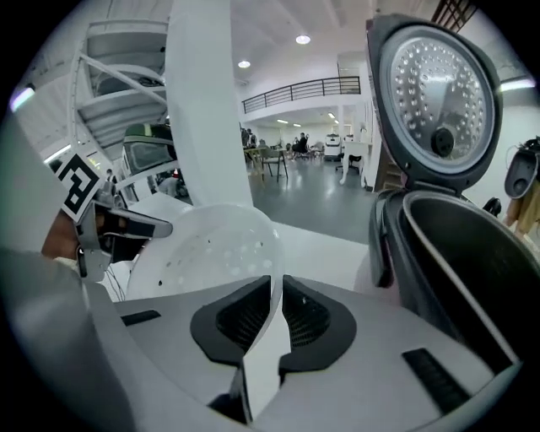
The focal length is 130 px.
- the spot at (288,132) depth from viewpoint: 4.97 m
- deeper of the spot at (353,300) and the spot at (283,114): The spot at (283,114)
- the spot at (278,160) depth estimate: 2.43 m
- camera range to the spot at (341,185): 2.20 m
- the spot at (187,229) camera distance: 0.17 m
- sensor-to-spot at (175,140) distance: 0.43 m
